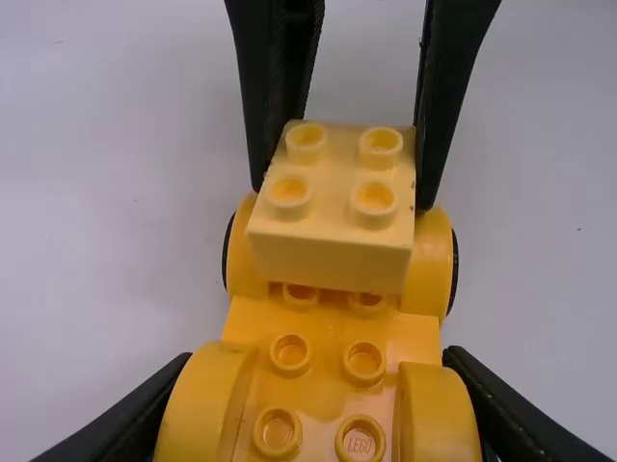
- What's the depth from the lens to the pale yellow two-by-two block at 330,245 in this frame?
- It's about 7.4 centimeters away.
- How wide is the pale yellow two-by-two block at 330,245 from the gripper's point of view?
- Somewhere near 3.3 centimeters.
